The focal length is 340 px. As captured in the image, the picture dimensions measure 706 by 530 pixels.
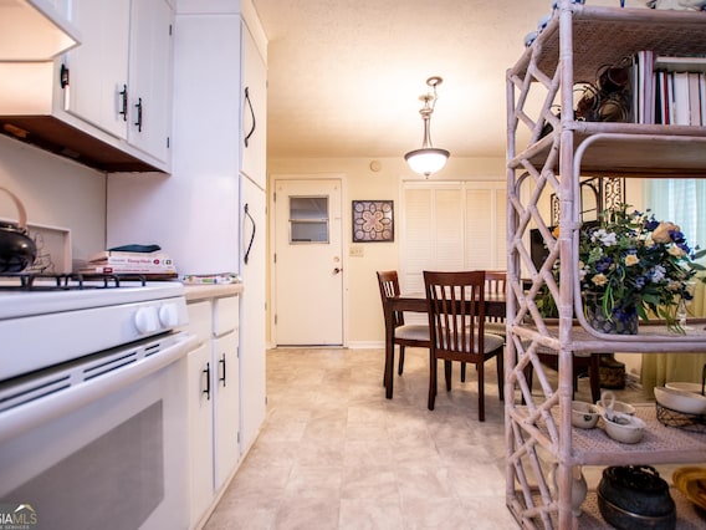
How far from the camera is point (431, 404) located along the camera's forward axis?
2346 mm

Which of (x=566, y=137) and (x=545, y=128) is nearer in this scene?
(x=566, y=137)

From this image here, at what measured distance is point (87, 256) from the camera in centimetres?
153

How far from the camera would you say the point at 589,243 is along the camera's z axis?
1.16 m

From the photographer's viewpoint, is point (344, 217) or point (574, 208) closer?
point (574, 208)

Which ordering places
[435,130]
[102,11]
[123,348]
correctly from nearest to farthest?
[123,348]
[102,11]
[435,130]

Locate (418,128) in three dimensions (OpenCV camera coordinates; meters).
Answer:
(0.66, -1.38, 3.42)

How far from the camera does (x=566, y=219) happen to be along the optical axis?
993 millimetres

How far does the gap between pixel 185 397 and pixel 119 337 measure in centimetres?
42

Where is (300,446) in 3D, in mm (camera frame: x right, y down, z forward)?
(-290, 997, 1885)

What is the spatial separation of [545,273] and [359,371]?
248cm

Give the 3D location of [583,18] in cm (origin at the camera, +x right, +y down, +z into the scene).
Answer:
(70, -75, 102)

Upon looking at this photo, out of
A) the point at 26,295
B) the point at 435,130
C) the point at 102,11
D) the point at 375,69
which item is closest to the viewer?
the point at 26,295

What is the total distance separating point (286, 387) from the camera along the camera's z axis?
284cm

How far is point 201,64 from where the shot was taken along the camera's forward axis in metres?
1.66

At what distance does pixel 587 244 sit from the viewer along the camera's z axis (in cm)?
117

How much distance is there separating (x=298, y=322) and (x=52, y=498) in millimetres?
3781

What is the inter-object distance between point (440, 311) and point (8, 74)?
228 centimetres

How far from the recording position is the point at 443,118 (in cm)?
323

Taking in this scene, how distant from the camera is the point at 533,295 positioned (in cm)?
118

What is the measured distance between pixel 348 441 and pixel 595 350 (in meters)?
1.41

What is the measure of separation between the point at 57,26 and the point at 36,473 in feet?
3.49
